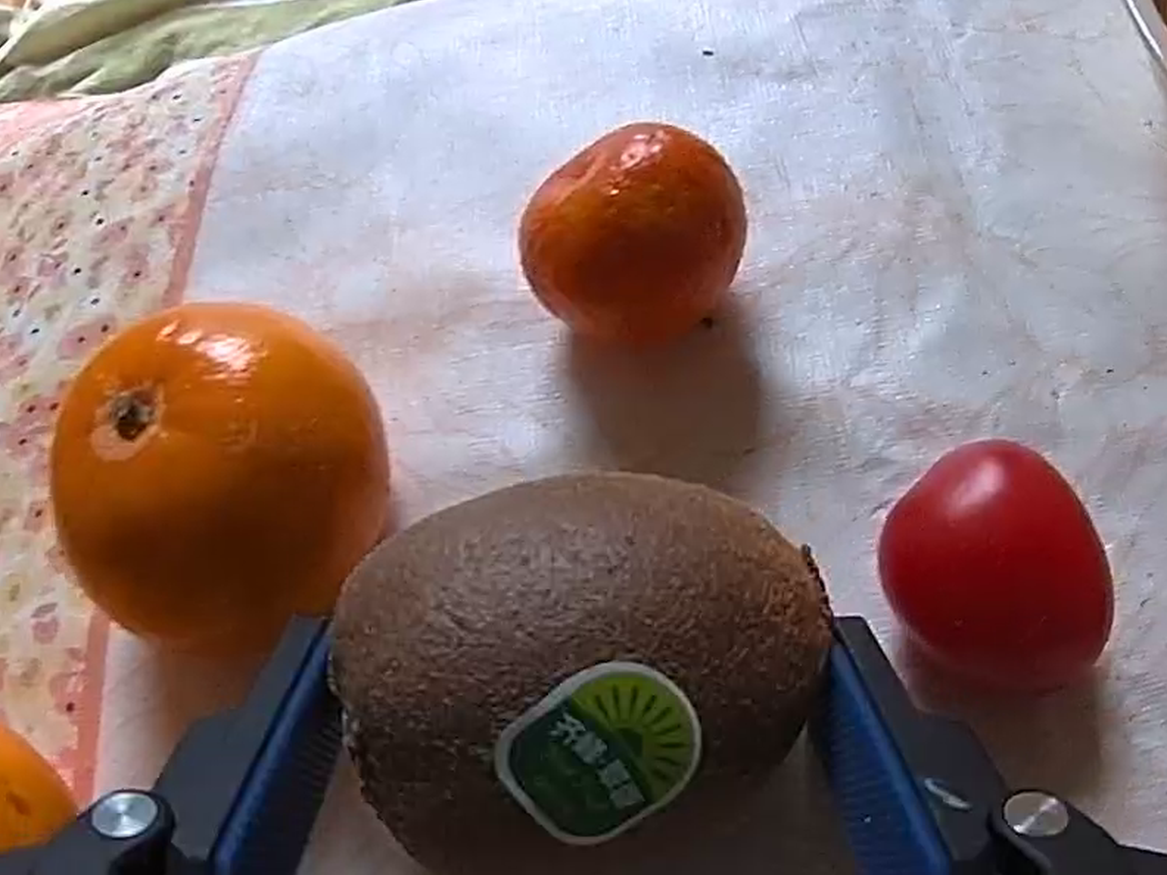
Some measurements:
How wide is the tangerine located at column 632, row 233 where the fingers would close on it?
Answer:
approximately 3.7 centimetres
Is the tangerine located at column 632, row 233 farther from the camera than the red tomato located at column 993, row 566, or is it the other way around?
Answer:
the tangerine
